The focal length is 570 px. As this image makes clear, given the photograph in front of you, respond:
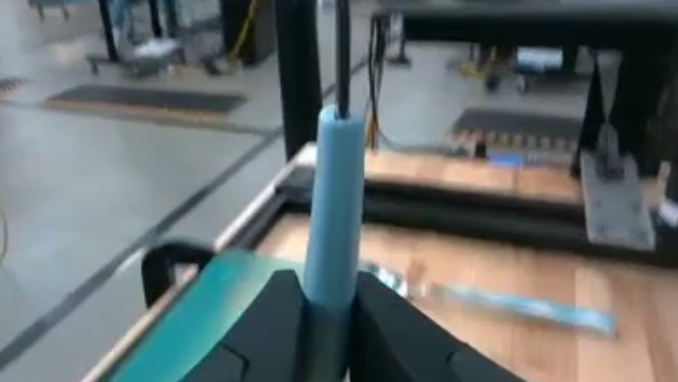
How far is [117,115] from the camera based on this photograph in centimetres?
345.2

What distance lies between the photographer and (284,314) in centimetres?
8.4

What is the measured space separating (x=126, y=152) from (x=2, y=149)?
2.500ft

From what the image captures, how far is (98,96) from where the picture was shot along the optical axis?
378.7 cm

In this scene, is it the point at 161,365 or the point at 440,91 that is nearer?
the point at 161,365

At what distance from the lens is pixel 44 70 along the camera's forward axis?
174.15 inches

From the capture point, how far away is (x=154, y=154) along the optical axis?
114.46 inches

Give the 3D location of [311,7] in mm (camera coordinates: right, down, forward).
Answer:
(-92, -571, 1771)

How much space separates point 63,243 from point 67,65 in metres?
2.991

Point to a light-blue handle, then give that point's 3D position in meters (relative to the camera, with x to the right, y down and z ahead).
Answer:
(332, 210), at (-0.001, 0.003, 0.092)

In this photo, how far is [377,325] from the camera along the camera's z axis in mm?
83

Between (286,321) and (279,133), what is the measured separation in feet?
10.130

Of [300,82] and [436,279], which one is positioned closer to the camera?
[436,279]

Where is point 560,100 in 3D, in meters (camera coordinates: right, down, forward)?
(1.293, -0.534, 3.515)

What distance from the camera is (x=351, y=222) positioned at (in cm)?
9.3

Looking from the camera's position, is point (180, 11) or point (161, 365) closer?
point (161, 365)

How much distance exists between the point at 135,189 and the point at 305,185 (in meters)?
2.135

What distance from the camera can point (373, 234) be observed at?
0.550m
